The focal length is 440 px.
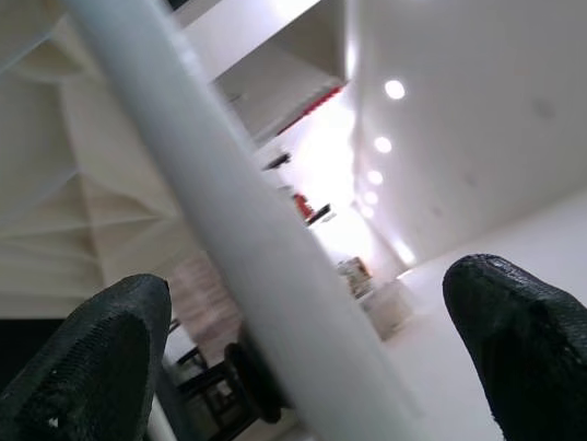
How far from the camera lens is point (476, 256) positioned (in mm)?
97

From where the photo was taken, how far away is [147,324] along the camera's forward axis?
85mm

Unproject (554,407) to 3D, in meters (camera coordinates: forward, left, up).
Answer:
(0.068, -0.039, -0.028)

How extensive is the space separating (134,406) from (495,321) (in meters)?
0.068

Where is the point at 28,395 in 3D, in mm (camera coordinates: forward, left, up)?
(59, 37, -24)

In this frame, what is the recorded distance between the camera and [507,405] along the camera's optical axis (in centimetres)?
8.1

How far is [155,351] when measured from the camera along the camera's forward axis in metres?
0.091

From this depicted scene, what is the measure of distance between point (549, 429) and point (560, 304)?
0.063ft

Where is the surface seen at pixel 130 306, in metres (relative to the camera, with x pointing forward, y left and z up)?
(0.079, 0.030, -0.016)

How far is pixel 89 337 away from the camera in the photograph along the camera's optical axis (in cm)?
6.8

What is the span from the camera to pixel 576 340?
6.5 cm

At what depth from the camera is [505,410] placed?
0.082 metres

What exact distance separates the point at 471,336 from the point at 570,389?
29 millimetres

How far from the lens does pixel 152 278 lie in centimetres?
9.7

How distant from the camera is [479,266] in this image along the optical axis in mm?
92

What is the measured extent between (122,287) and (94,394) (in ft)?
0.089
